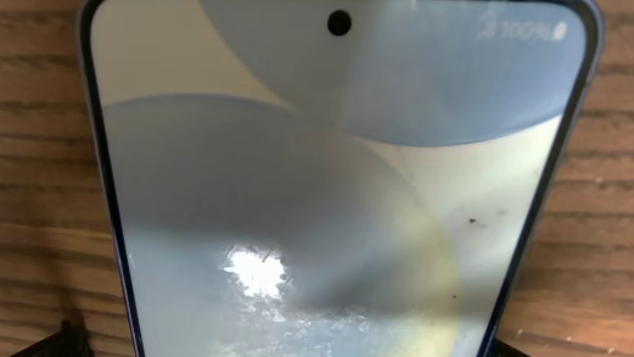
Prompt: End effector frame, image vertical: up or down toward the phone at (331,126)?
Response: up

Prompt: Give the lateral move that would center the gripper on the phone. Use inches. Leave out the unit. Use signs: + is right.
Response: +0.4

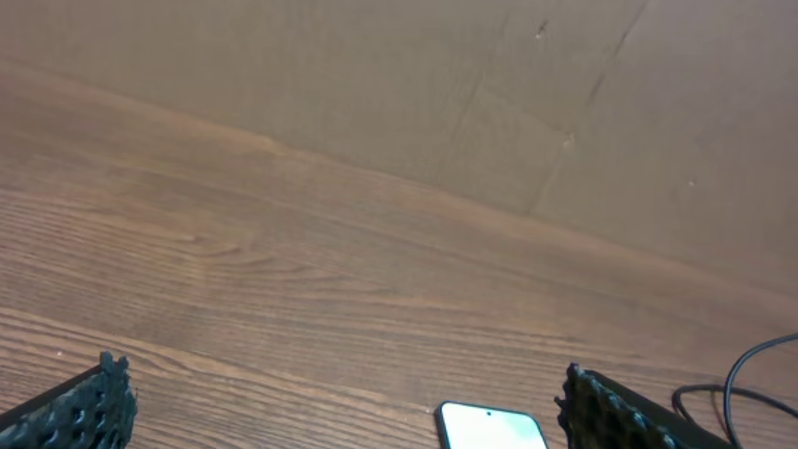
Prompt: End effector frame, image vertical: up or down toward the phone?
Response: down

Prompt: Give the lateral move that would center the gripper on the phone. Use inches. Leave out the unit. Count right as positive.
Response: +3.7

